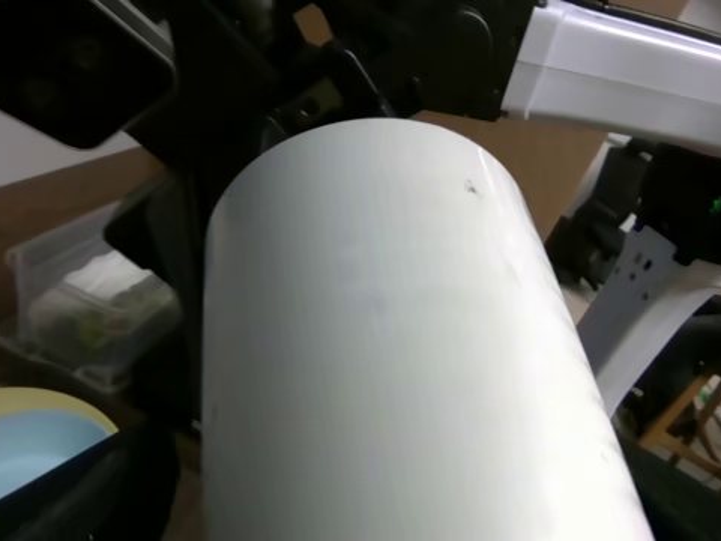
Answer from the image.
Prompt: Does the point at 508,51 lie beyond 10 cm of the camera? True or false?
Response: True.

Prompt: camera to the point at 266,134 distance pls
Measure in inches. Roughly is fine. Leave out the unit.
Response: 6

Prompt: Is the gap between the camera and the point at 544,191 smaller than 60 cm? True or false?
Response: False.

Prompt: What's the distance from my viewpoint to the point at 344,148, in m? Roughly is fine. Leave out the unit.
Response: 0.09

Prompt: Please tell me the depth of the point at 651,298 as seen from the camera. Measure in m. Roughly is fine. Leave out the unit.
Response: 0.34

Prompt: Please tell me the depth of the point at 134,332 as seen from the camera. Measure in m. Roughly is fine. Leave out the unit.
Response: 0.54

